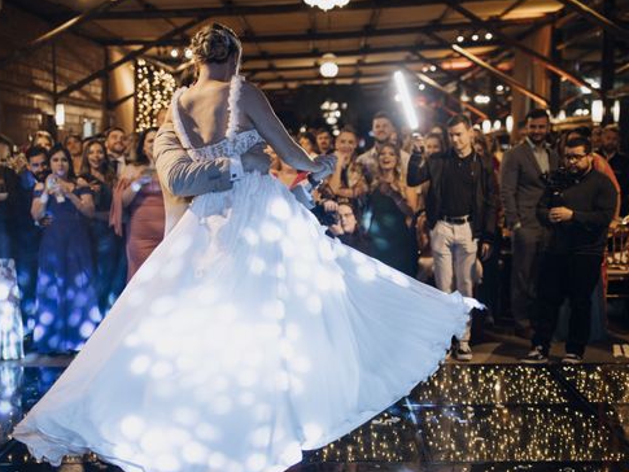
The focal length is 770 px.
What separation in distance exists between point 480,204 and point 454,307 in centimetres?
269

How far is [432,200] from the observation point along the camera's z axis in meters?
6.07

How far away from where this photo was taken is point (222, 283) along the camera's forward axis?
284 cm

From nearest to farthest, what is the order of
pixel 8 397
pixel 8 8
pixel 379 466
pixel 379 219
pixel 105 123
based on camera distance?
pixel 379 466
pixel 8 397
pixel 379 219
pixel 8 8
pixel 105 123

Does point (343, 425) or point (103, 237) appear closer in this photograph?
point (343, 425)

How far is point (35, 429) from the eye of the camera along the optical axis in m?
2.65

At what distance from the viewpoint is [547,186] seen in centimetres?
589

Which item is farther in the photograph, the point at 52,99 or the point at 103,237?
the point at 52,99

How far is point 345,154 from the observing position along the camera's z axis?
6.32 m

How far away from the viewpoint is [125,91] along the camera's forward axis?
1741cm

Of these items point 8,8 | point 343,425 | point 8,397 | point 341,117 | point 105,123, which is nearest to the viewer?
point 343,425

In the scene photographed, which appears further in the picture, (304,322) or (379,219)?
(379,219)

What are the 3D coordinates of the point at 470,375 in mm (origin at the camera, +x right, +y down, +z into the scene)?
(1111, 995, 5476)

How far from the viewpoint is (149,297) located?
9.34 ft

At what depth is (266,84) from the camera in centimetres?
2690

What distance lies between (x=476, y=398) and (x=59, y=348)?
3.41 metres

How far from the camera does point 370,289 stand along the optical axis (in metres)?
3.35

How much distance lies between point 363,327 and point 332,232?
2.89 m

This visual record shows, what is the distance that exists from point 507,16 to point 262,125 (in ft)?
44.4

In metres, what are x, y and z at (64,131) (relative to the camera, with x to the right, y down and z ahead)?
(-4.58, -1.91, 14.07)

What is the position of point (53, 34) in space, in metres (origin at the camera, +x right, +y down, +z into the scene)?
(-3.69, -2.85, 10.88)

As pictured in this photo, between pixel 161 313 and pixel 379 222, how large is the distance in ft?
11.1

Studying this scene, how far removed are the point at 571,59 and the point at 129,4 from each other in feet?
34.5
